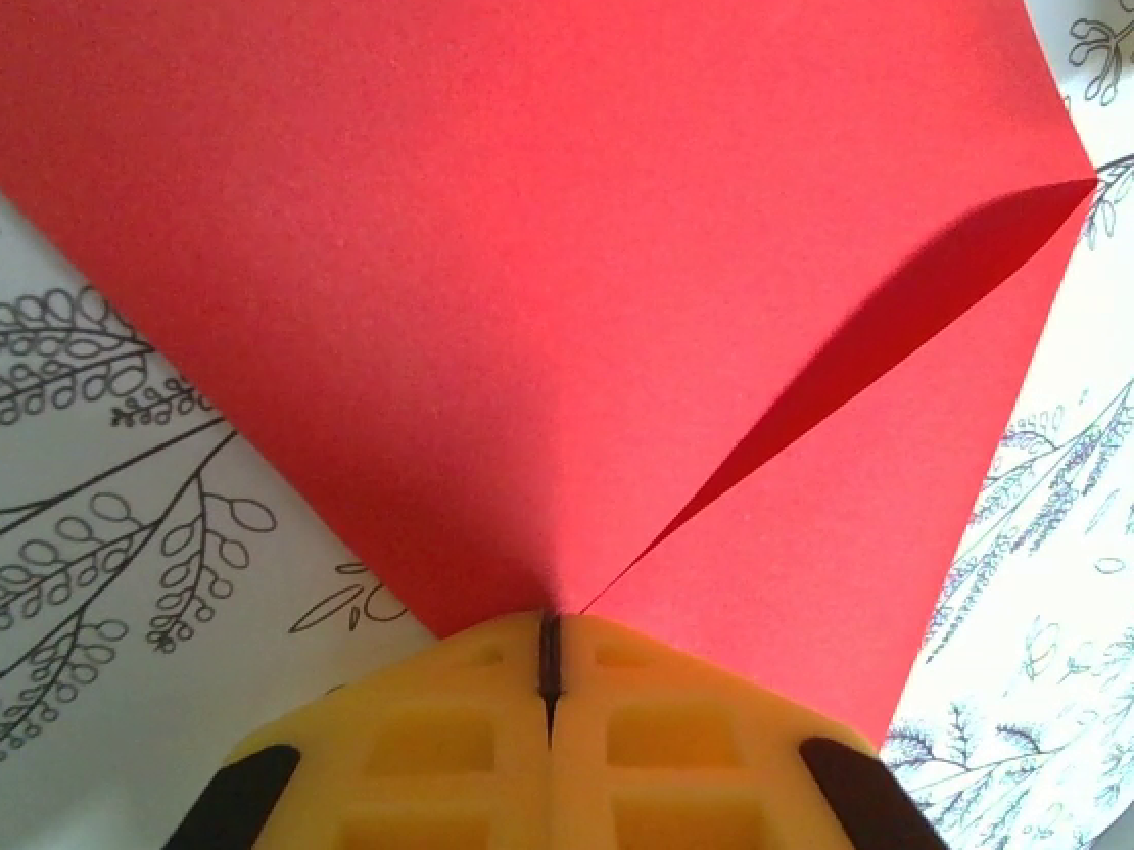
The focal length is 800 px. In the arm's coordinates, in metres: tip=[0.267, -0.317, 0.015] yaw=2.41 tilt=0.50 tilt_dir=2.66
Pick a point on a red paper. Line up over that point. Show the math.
Red paper: pixel (495, 178)
Spot straight below the gripper: (542, 648)
Gap right in the picture ~ -0.006 m
Gap up in the picture ~ 0.056 m
Picture right, in the arm's axes = (cos(yaw), sin(yaw)) = (cos(2.41), sin(2.41)) = (-0.744, 0.668)
Picture up, in the arm's axes = (-sin(yaw), cos(yaw)) = (-0.668, -0.744)
Move = gap right * picture right + gap up * picture up = -0.006 * (-0.744, 0.668) + 0.056 * (-0.668, -0.744) = (-0.033, -0.046) m
New position = tip + move = (0.267, -0.317) + (-0.033, -0.046) = (0.234, -0.363) m
Distance to move = sqrt((-0.033)**2 + (-0.046)**2) = 0.057 m
Lined up already (within 0.02 m)? 0.057 >= 0.02, so no
